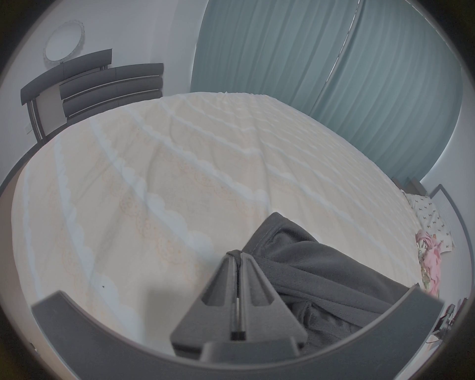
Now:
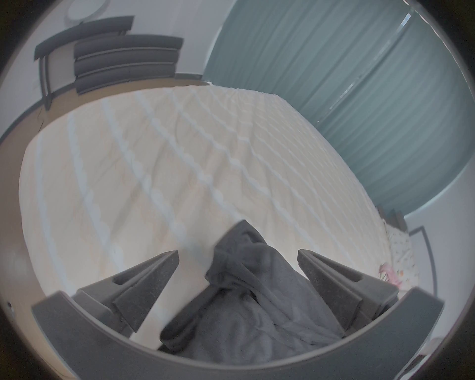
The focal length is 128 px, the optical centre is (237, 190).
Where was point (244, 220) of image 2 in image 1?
[276, 213]
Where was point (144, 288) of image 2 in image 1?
on the gripper
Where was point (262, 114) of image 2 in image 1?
[257, 109]
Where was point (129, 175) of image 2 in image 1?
[119, 183]
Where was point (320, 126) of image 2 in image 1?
[315, 115]
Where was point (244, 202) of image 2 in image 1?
[270, 192]
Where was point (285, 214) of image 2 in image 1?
[319, 198]
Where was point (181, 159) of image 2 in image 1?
[182, 157]
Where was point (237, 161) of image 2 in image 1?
[247, 151]
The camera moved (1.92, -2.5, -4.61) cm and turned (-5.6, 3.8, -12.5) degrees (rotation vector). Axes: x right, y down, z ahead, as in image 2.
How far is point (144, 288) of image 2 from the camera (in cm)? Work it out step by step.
In image 1: it moves with the camera, so can't triangulate
Depth by eye ~ 4.8 cm
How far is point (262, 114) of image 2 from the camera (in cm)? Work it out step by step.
In image 1: (257, 109)
Lens distortion: too large to triangulate
Depth by eye ~ 46.0 cm
